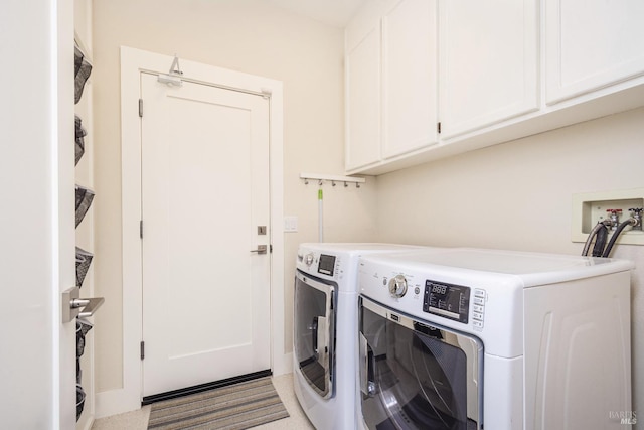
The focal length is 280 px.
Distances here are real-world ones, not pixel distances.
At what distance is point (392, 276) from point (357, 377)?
0.55m

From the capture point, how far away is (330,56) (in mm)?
2408

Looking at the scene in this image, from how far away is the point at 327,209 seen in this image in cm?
238

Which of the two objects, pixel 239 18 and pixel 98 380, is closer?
pixel 98 380

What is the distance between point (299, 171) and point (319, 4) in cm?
127

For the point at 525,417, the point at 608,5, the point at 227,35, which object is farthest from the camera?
the point at 227,35

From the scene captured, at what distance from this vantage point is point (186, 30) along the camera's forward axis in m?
1.92

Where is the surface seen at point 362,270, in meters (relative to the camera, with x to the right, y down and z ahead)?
(0.17, 0.23, 1.20)

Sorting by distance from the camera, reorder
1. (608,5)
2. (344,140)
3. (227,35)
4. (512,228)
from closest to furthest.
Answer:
(608,5)
(512,228)
(227,35)
(344,140)

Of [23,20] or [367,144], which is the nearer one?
[23,20]

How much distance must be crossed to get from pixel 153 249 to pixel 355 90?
6.09 feet

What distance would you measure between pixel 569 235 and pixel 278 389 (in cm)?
191

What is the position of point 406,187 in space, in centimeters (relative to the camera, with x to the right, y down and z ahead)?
(67, -22, 226)

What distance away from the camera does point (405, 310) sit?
918mm

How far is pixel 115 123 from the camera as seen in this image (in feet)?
5.70

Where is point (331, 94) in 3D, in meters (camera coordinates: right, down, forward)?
(0.08, -1.02, 2.41)

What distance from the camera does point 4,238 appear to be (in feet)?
1.51

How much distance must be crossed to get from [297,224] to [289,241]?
15 centimetres

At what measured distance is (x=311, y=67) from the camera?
91.9 inches

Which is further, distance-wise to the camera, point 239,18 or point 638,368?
point 239,18

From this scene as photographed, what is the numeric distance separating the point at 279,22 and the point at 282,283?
2014 mm

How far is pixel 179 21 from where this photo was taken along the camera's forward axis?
6.24 ft

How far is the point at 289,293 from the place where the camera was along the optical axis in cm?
220
